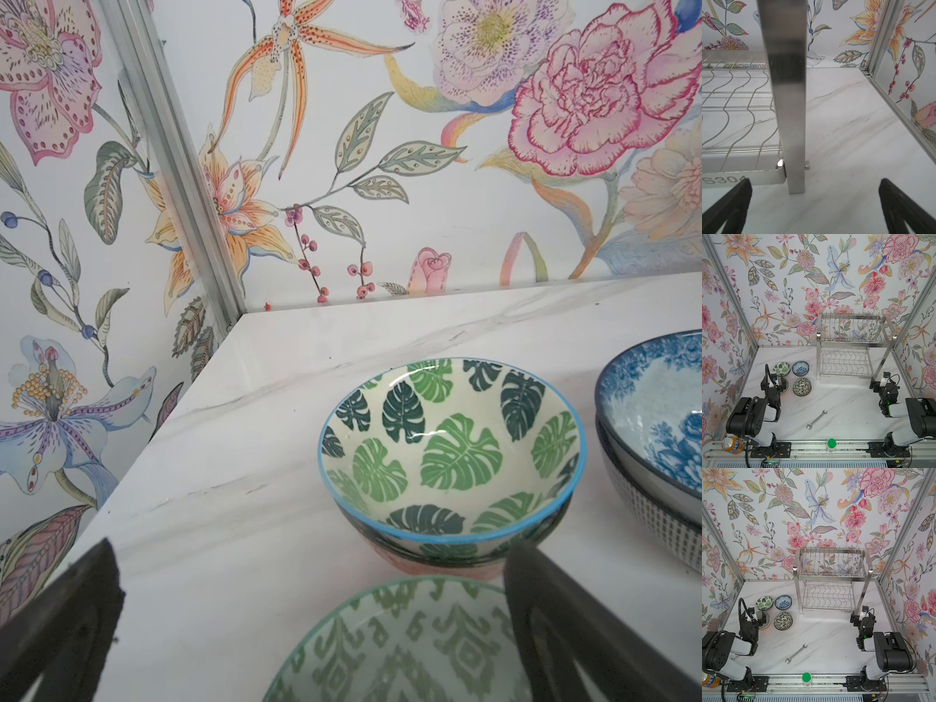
shift to point the gripper at the pale green patterned bowl @ 401,644 (metres; count right and down as positive): [+0.028, +0.047]
fingertip advance needed to reach the pale green patterned bowl @ 401,644 (metres): 0.008
